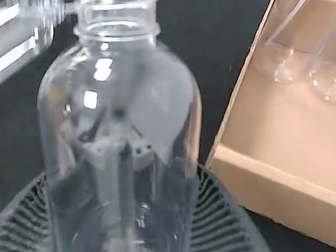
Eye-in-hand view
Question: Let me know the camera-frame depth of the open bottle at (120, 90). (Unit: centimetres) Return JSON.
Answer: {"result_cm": 11.7}

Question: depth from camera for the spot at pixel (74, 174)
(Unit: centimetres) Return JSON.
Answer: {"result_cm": 12.2}

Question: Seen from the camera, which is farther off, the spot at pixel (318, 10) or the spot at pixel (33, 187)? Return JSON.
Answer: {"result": "spot at pixel (318, 10)"}

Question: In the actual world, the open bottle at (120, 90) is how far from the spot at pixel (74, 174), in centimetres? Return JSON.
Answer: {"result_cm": 3.4}

